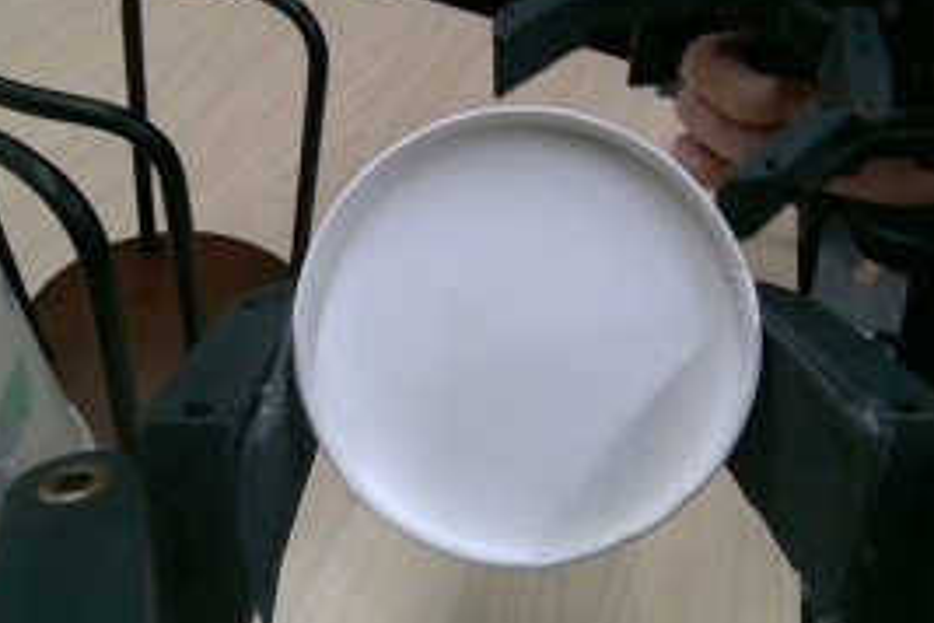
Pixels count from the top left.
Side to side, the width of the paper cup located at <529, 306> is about 2.0 in.
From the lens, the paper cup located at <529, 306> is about 3.4 in away.
